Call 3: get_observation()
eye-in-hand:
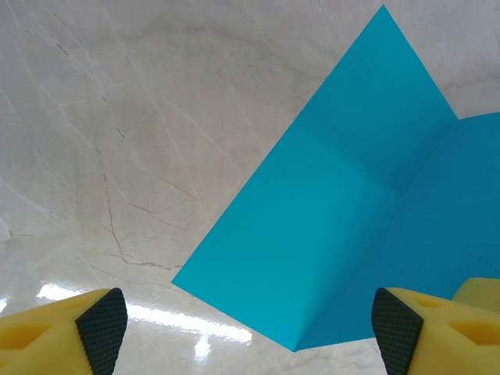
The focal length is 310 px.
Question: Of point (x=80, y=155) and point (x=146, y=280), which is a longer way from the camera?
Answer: Point (x=146, y=280)

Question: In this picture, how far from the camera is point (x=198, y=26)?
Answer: Approx. 14.1 cm

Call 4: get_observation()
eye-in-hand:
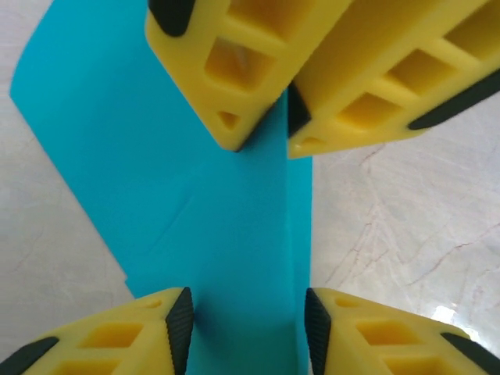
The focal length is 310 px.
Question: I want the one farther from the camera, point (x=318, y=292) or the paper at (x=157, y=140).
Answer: The paper at (x=157, y=140)

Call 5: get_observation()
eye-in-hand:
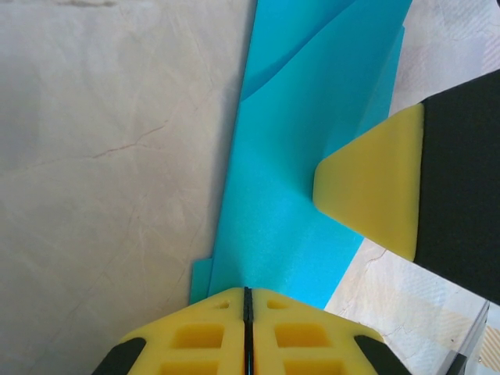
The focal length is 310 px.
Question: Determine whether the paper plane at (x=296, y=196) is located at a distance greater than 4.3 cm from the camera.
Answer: Yes

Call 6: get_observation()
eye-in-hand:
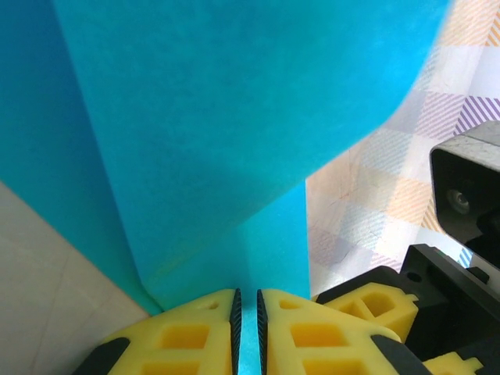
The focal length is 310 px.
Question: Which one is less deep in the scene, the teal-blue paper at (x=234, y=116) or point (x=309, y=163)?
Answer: The teal-blue paper at (x=234, y=116)

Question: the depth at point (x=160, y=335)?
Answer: Approx. 6.6 cm

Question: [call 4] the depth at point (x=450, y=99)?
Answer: Approx. 5.7 cm

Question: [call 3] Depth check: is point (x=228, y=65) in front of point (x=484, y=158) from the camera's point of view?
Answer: Yes

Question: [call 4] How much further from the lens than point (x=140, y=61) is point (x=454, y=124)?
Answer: Approx. 2.3 cm

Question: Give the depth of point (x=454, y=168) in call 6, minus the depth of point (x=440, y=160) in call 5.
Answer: 4.7 cm

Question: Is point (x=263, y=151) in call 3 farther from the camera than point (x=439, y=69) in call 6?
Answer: No

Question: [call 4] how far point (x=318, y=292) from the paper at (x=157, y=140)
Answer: Approx. 7.9 cm

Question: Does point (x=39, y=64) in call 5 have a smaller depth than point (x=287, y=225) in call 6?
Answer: Yes

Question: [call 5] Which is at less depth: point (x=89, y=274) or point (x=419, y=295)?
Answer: Point (x=89, y=274)

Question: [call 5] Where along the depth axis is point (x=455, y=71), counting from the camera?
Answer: Approx. 20.7 cm

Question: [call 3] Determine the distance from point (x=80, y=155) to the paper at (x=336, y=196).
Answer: Approx. 14.0 cm

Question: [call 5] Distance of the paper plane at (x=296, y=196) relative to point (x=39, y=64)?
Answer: Approx. 7.8 cm

